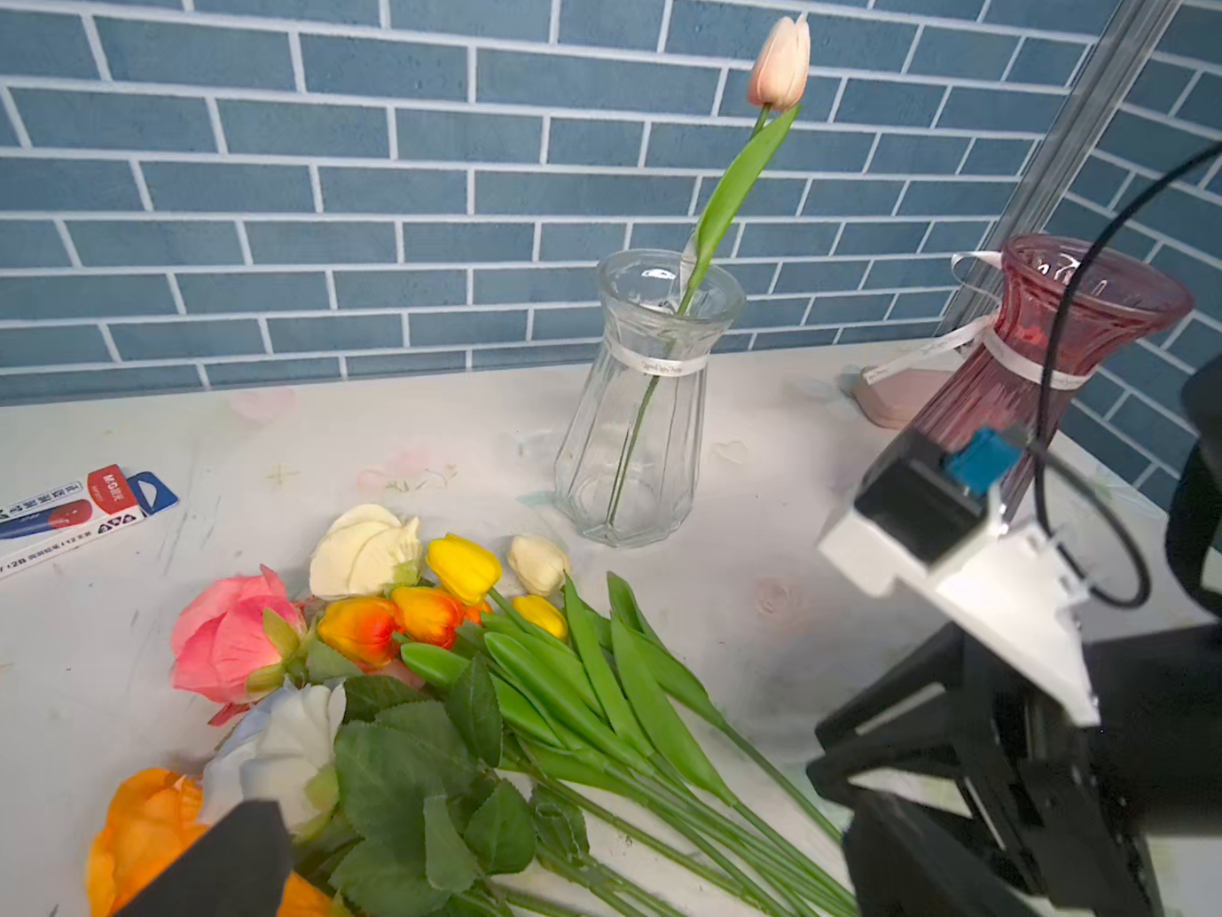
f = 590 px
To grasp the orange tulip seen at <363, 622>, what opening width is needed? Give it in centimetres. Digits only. 4.1
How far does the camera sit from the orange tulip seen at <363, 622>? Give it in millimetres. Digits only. 307
